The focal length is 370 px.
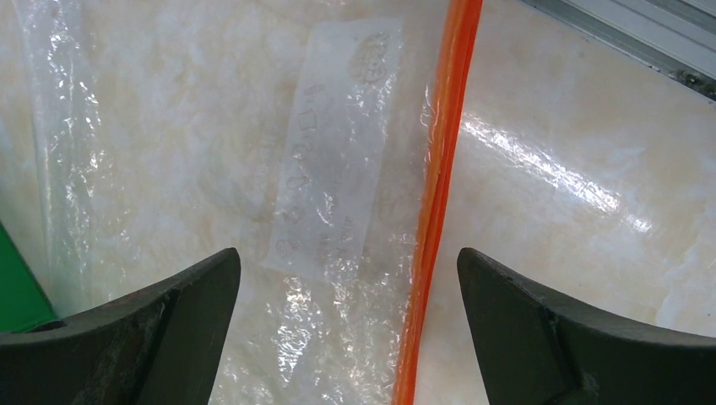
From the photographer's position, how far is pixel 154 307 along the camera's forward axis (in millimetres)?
85

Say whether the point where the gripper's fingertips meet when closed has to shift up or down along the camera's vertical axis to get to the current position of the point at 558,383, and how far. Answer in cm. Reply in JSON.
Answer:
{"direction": "down", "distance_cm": 1.7}

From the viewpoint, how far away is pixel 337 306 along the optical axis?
21.0 cm

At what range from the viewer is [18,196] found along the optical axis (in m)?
0.254

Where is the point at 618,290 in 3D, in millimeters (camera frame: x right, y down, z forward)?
(127, 42, 176)

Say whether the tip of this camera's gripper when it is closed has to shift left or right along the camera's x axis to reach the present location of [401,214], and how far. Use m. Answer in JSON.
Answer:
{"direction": "right", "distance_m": 0.027}

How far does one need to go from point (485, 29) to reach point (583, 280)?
13.2 cm

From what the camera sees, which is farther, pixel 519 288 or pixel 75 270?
pixel 75 270

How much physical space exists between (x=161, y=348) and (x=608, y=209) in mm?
190

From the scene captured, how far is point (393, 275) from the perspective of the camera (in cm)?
20.0

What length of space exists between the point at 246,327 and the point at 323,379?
2.22 inches

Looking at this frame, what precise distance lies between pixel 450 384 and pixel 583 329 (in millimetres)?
150

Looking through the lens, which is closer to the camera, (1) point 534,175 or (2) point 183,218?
(1) point 534,175

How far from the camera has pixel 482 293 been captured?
0.396ft

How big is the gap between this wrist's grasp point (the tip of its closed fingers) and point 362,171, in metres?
0.062

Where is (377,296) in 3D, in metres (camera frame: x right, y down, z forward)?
(0.011, 0.051, 0.203)

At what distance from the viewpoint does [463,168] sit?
0.185m

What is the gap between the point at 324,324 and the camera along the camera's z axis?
0.698 feet

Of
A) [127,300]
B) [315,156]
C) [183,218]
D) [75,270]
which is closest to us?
[127,300]

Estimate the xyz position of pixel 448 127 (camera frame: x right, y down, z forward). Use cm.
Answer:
(4.6, -3.9, 18.4)

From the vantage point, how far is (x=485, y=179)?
18.3 cm

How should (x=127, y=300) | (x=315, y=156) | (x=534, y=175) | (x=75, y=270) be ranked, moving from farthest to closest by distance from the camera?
1. (x=75, y=270)
2. (x=315, y=156)
3. (x=534, y=175)
4. (x=127, y=300)

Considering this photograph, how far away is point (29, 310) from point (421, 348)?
25.9 centimetres

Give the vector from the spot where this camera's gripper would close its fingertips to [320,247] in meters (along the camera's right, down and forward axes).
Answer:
(-0.017, 0.004, 0.058)

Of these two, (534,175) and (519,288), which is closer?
(519,288)

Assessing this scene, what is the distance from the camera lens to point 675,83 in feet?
0.529

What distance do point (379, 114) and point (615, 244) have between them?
0.132 m
